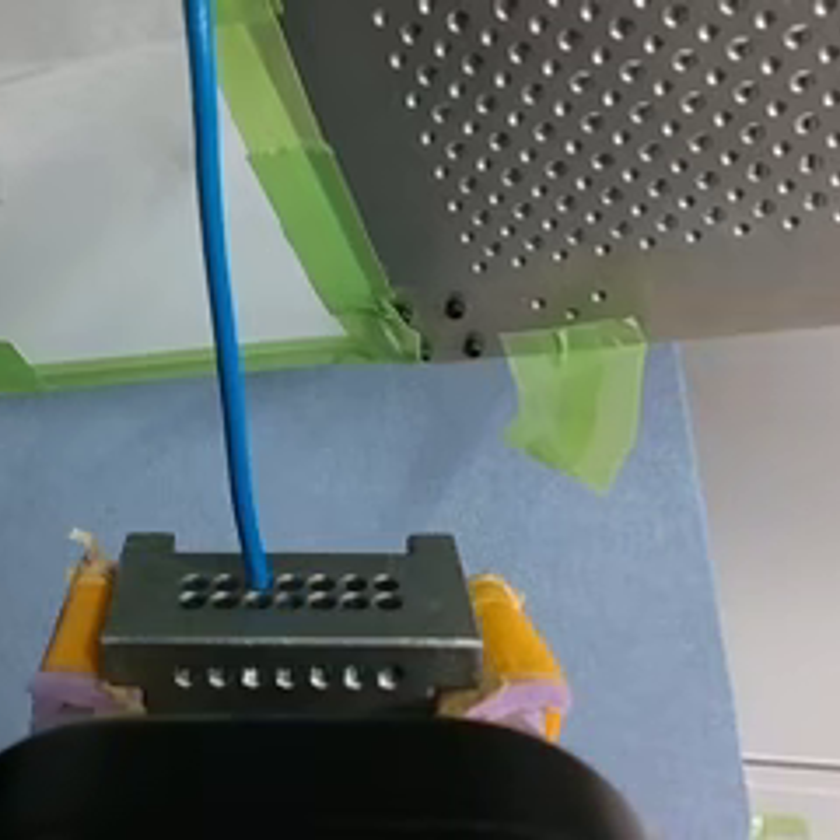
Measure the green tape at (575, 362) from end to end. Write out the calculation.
True size: about 8.2 cm
Edges: (573, 328), (578, 479)
Size in pixels = sqrt((578 - 573)^2 + (479 - 328)^2) = 151 px
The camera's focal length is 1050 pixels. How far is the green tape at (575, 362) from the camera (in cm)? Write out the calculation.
Depth = focal length * true size / size in pixels = 1050 * 8.2 / 151 = 57.0 cm
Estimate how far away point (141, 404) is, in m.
0.79
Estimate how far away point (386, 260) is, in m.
0.54
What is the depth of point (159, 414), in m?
0.79
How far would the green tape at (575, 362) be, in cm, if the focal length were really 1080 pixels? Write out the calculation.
Depth = focal length * true size / size in pixels = 1080 * 8.2 / 151 = 58.6 cm
